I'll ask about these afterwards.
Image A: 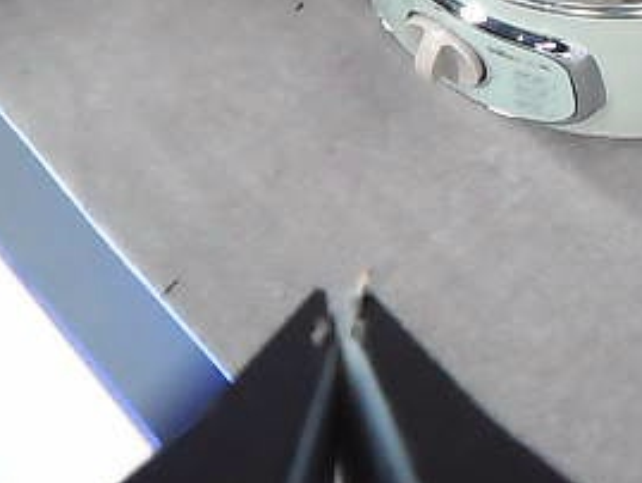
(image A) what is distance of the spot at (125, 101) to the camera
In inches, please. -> 22.0
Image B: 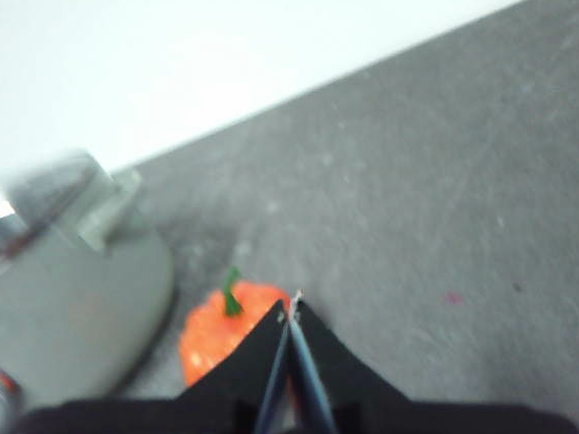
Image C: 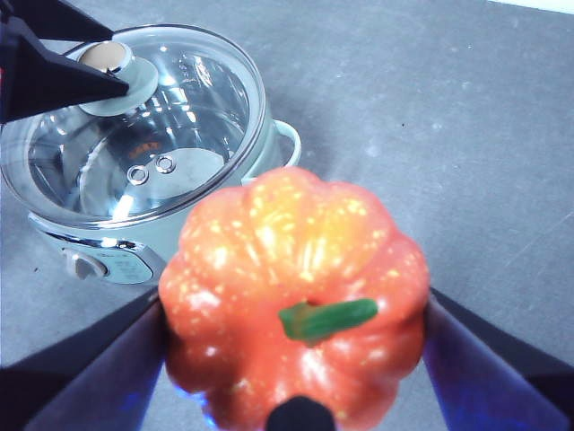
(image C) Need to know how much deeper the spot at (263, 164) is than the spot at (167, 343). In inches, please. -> 9.8
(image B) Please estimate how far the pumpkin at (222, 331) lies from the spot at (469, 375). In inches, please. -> 5.5
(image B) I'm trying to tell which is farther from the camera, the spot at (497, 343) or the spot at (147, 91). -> spot at (147, 91)
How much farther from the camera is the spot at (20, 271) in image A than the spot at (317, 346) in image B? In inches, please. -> 17.5
